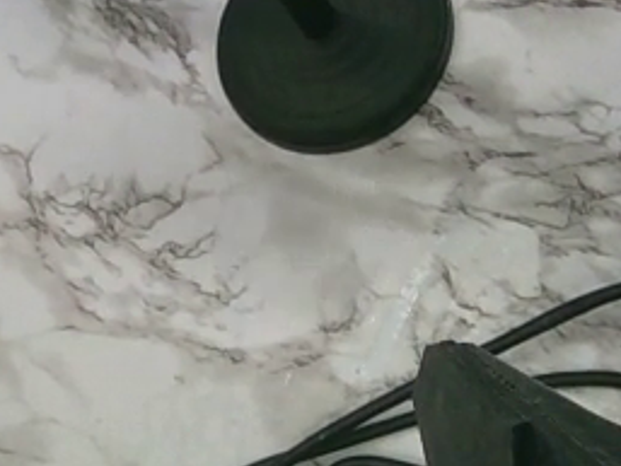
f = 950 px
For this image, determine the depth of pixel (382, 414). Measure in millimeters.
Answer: About 402 millimeters.
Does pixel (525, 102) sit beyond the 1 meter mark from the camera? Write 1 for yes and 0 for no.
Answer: 0
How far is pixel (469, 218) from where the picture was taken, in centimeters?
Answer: About 41.1 centimeters from the camera.
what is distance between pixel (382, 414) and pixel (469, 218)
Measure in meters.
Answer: It's about 0.090 meters.
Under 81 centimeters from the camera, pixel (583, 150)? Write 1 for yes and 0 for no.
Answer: 1
